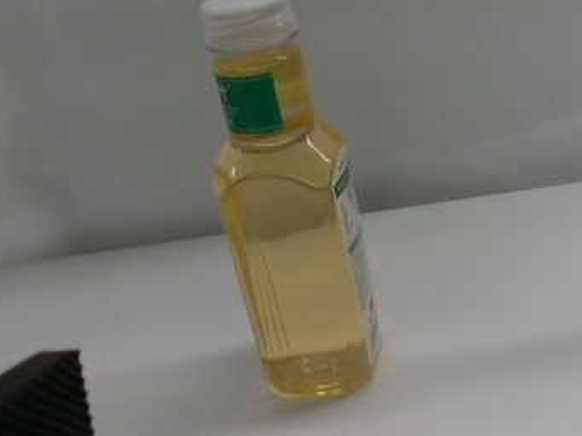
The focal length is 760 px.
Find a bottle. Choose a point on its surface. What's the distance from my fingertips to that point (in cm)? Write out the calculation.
Where the fingertips would meet: pixel (418, 406), depth ≈ 11.9 cm
Bottle: pixel (282, 178), depth ≈ 33.2 cm
Ahead = object depth - fingertip depth = 33.2 - 11.9 = 21.3 cm
Right of the fingertips ≈ -4.6 cm
Down from the fingertips ≈ -4.1 cm
Total distance = √(ahead² + right² + down²) = √(21.3² + (-4.6)² + (-4.1)²) = 22.2 cm
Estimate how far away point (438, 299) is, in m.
0.466
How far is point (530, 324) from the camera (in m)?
0.430
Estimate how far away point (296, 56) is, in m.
0.326
